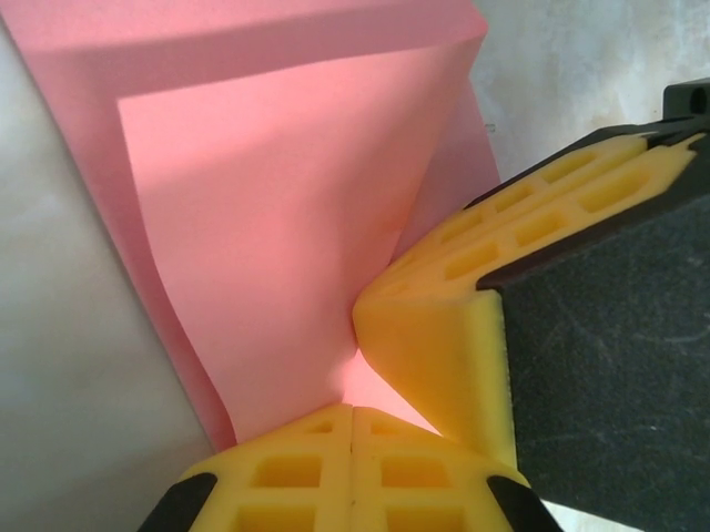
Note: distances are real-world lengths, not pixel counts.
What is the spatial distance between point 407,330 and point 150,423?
45mm

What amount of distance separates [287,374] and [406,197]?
0.161 feet

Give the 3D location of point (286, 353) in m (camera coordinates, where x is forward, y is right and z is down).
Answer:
(0.085, -0.012, 0.016)

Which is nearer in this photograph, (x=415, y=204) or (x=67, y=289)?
(x=67, y=289)

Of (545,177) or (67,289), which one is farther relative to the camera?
(545,177)

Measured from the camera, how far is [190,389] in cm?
7.4

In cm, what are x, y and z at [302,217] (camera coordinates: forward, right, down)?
(8.6, -0.9, -1.0)

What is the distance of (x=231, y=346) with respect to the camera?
3.05 inches

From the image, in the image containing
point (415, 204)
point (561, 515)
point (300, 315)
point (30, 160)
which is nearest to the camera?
point (30, 160)

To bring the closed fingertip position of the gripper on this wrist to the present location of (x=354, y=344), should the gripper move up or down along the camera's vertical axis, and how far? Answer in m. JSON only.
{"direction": "up", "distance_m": 0.018}

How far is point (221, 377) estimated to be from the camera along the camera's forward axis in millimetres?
77

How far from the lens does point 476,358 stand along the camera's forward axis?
0.061 metres

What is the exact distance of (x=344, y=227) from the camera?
0.304 feet

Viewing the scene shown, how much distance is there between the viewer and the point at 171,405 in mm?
72

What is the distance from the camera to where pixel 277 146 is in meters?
0.082

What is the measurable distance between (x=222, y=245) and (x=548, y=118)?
0.391ft

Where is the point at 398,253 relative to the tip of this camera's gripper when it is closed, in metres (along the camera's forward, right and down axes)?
(0.010, 0.011, -0.038)

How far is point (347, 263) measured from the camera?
0.093m

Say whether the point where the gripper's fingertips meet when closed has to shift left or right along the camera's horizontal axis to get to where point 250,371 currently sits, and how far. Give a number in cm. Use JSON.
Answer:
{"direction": "left", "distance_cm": 1.9}

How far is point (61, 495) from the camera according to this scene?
2.49 inches

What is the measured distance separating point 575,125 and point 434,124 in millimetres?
76

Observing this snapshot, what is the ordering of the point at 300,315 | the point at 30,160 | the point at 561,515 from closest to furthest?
the point at 30,160
the point at 300,315
the point at 561,515

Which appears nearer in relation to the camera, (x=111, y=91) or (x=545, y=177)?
(x=111, y=91)

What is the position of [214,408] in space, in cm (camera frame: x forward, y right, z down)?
(7.6, -2.3, 2.4)

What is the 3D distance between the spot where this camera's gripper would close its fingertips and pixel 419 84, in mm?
81
